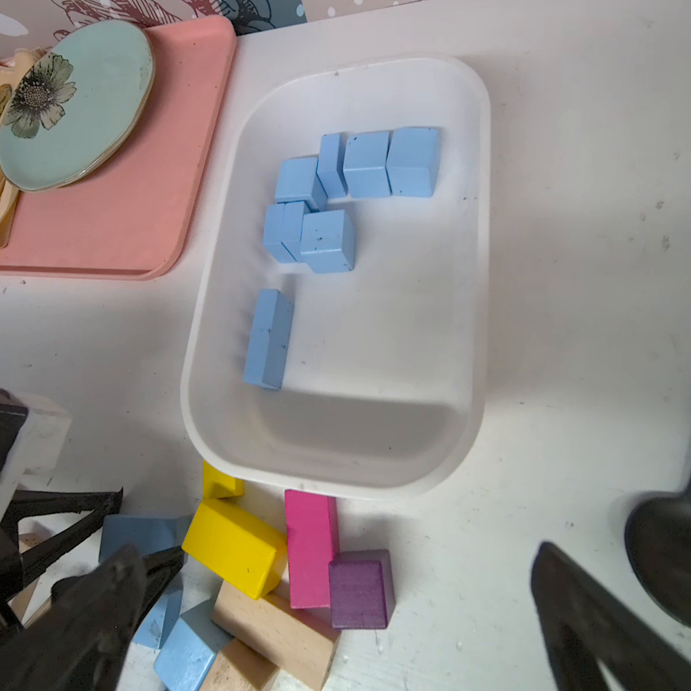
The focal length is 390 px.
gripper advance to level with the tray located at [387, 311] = 18.5cm
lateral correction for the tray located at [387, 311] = right
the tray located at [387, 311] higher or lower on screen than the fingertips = higher
